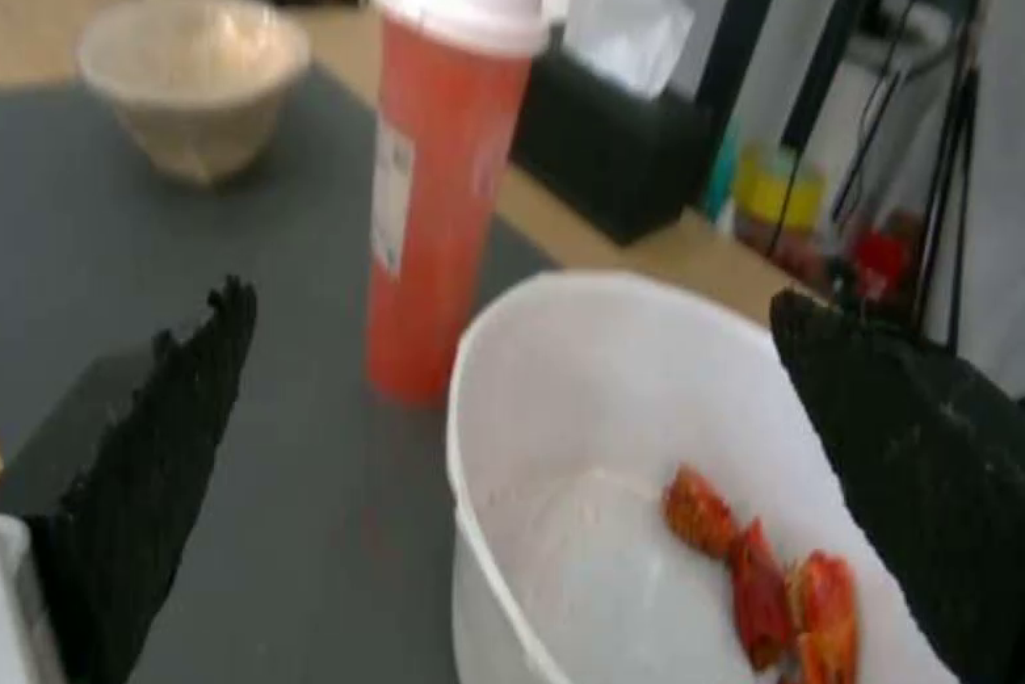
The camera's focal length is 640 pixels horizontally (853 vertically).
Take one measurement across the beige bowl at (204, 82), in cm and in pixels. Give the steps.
True size ≈ 14.8 cm
Edges: (90, 21), (274, 120)
Apparent size = sqrt((274 - 90)^2 + (120 - 21)^2) = 209 px
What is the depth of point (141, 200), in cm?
47.0
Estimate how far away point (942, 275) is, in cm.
220.8
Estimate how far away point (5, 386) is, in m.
0.328
